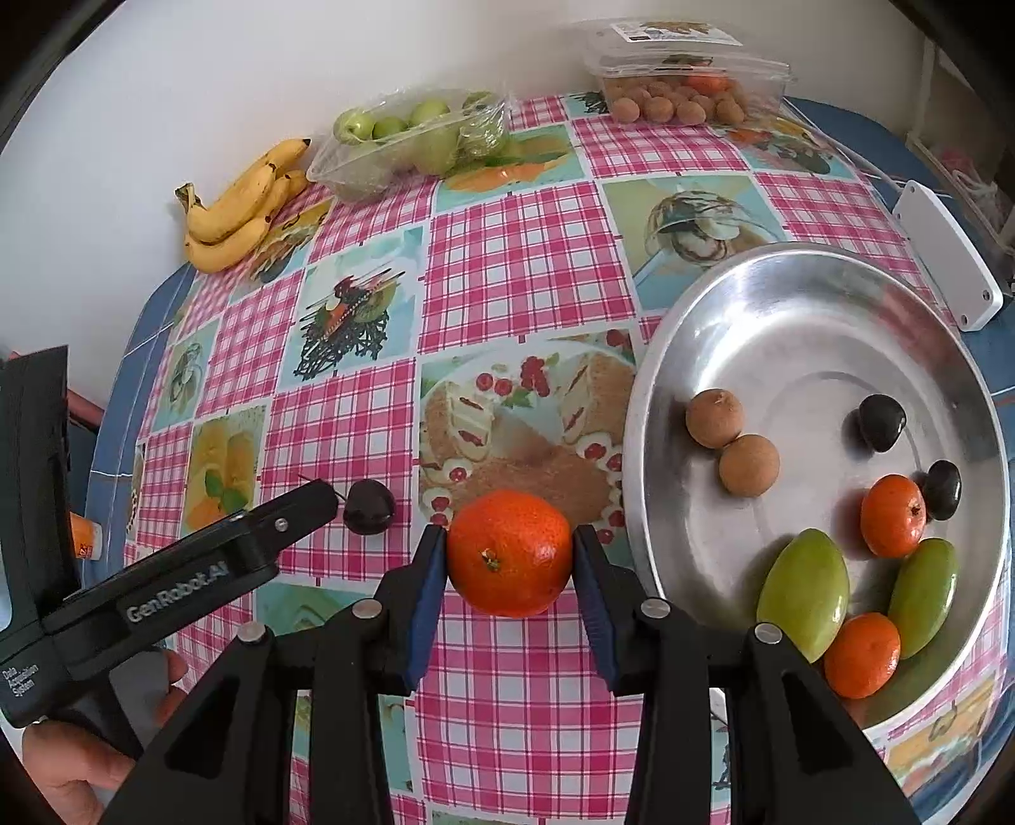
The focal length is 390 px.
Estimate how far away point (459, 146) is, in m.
0.248
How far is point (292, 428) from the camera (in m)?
0.235
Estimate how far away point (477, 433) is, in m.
0.195
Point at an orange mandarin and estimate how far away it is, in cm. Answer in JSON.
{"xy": [509, 562], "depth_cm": 10.4}
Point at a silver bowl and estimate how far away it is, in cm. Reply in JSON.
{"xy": [698, 286], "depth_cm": 14.9}
